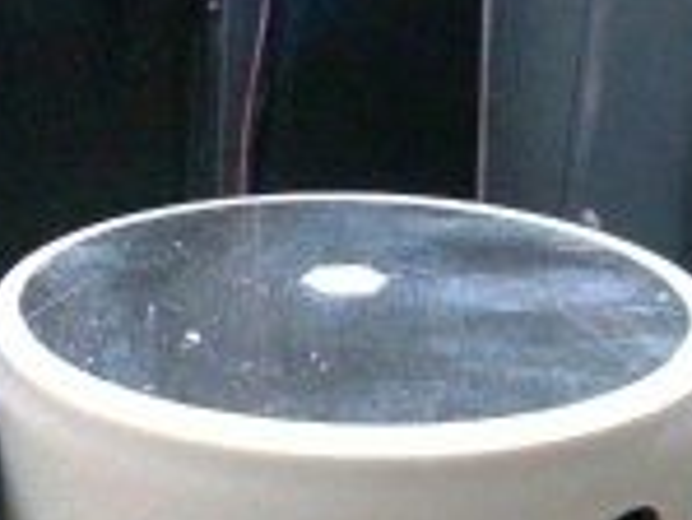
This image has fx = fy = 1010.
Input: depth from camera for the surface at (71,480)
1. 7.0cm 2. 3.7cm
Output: 1. 7.0cm
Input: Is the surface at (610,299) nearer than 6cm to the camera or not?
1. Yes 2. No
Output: 2. No
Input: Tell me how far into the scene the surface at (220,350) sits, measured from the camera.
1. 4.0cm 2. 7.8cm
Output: 2. 7.8cm
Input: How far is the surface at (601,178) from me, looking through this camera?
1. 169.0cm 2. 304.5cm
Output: 1. 169.0cm
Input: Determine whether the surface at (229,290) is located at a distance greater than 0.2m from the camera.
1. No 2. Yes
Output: 1. No
